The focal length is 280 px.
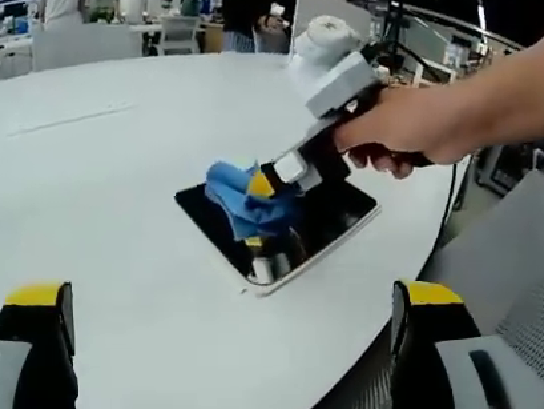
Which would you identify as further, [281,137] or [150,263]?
[281,137]

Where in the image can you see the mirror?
(331, 217)

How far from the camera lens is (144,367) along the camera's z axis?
6.74 inches

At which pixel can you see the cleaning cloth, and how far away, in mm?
[238,195], 323 mm

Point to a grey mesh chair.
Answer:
[538,308]

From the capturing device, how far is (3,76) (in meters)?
1.364

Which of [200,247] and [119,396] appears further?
[200,247]

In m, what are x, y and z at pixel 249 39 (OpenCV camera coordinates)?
(-0.109, -0.983, 1.483)

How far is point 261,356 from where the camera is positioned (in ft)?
0.662

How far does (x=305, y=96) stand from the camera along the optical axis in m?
0.228

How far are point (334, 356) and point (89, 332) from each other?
202 millimetres

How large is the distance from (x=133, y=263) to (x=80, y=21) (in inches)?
96.08

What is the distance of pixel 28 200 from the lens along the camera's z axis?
10.44 inches

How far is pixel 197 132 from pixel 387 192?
13.69 inches

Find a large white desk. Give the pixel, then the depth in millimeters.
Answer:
[32, 201], 266 millimeters

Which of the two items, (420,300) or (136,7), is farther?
(136,7)

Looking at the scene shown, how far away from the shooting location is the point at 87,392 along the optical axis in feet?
0.454

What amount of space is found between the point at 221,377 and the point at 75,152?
402 mm

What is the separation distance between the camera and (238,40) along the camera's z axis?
150.9 centimetres

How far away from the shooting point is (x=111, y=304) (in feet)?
0.670

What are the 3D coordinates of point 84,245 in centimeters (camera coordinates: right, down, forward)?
(-19.0, 4.8, 24.3)
